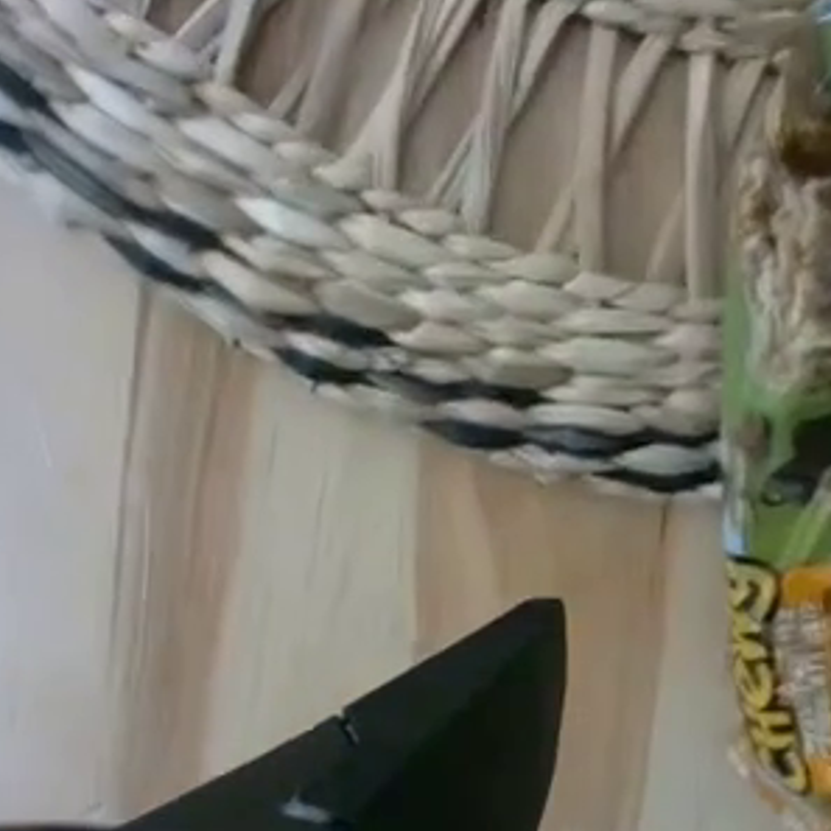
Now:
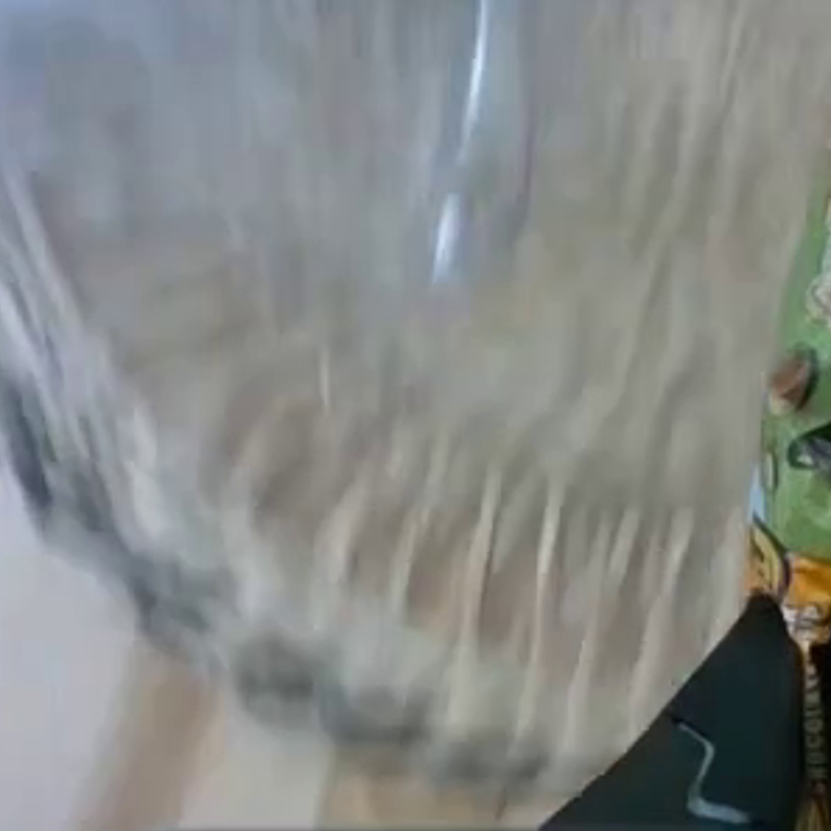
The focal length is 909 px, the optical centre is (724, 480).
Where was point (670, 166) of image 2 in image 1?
out of view
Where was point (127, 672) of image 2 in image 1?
[130, 369]
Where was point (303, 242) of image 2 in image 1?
out of view
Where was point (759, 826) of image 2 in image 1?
on the gripper
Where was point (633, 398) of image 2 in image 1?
out of view
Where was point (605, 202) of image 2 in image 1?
out of view
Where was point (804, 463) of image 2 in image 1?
moved
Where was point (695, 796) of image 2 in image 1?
on the gripper
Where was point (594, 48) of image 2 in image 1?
out of view
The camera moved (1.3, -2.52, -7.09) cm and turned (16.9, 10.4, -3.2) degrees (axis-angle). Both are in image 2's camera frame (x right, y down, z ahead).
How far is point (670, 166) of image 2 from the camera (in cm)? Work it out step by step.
Match in image 1: out of view, so can't triangulate
Depth: about 22.7 cm
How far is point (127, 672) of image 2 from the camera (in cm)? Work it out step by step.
Match in image 1: (130, 369)
Lens distortion: small
Corrected for the turn = (130, 369) rotated by (-16.9, -10.4, 3.2) degrees = (-142, 600)
Disparity in x = -142 - 127 = -269 px
Pixels from centre = -142 - 724 = -866 px
Depth = (focal length * move right - pixels from centre * move ahead) / disparity = (909 * 1.3 - (-866) * (-7.09)) / (-269) = (1181.7 - 6139.94) / (-269) = -4958.24 / (-269) = 18.4 cm
